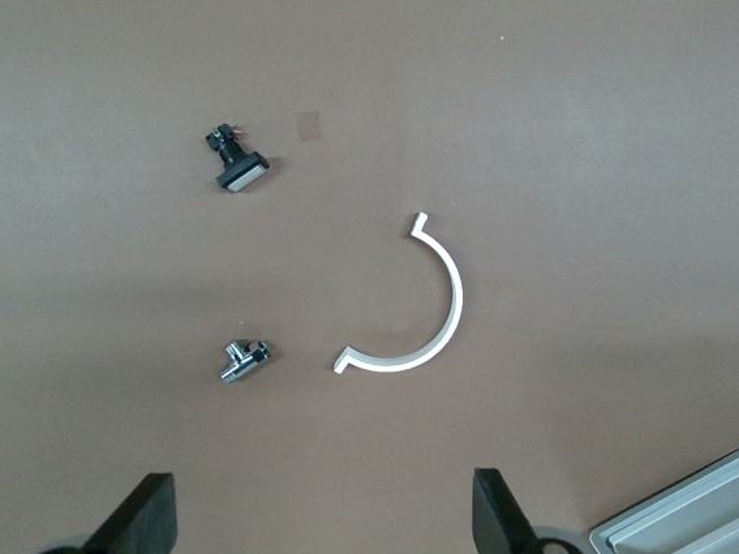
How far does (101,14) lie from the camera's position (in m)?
0.52

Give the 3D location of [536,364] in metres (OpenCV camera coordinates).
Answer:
(0.187, 0.098, 0.569)

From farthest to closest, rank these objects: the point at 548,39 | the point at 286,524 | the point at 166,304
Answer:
the point at 286,524, the point at 166,304, the point at 548,39

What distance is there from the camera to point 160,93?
527 millimetres

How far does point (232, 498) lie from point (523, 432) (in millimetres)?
352

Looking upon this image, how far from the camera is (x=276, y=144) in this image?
1.753 ft

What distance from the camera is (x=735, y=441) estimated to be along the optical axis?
22.90 inches

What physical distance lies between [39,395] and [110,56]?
38.8cm

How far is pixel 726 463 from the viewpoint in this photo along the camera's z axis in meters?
0.57

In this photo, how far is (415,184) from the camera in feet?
1.77

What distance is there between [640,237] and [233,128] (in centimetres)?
45.0

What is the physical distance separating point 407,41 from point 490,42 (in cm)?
8.5

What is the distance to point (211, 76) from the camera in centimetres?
52.5

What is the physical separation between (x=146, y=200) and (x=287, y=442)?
315 mm

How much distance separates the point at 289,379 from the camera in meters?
0.57

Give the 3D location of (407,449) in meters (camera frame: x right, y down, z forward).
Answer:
(0.044, 0.200, 0.583)

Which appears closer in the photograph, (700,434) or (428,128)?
(428,128)

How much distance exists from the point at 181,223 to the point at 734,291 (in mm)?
609

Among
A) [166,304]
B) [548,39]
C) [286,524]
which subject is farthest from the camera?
[286,524]

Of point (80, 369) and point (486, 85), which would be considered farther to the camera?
point (80, 369)

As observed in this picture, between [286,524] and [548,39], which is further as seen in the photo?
[286,524]

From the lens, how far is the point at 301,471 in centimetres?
58.7

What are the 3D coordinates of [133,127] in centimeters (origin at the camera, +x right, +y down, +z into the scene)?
(-25.0, -15.9, 53.1)
